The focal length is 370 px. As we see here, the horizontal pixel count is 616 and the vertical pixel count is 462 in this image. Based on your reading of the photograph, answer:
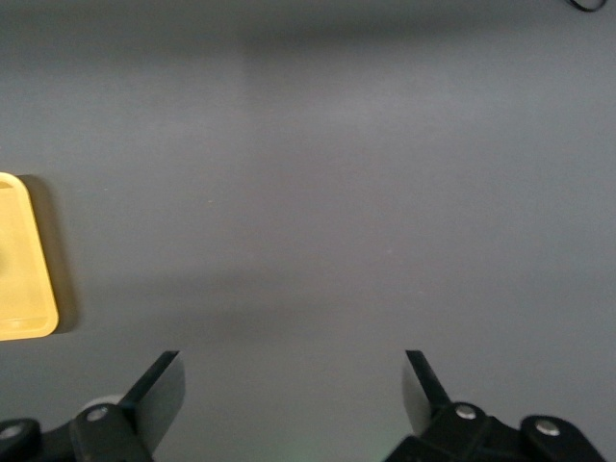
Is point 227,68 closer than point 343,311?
Yes

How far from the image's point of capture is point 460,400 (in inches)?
25.48

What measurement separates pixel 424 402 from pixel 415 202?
0.49 metres

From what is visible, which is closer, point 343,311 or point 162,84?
point 162,84

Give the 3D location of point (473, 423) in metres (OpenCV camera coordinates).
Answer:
(0.043, 0.051, 0.099)

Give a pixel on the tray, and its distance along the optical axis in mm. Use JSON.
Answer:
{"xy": [24, 290], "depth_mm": 612}

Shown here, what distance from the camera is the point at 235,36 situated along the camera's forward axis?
536 mm

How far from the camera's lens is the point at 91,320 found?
623 mm

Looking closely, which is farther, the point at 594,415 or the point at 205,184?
the point at 594,415

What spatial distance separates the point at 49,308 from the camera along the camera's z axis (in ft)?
1.95

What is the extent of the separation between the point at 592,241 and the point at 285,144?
511 millimetres

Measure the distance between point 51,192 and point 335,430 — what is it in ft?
2.04

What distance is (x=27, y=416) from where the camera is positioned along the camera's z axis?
25.99 inches

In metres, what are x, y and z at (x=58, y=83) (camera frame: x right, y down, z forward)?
(-0.376, -0.223, 0.550)

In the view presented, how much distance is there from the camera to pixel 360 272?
0.60m

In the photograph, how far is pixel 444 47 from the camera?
0.54 m

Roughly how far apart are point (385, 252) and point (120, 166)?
1.429ft

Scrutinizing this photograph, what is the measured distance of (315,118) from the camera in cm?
55.7
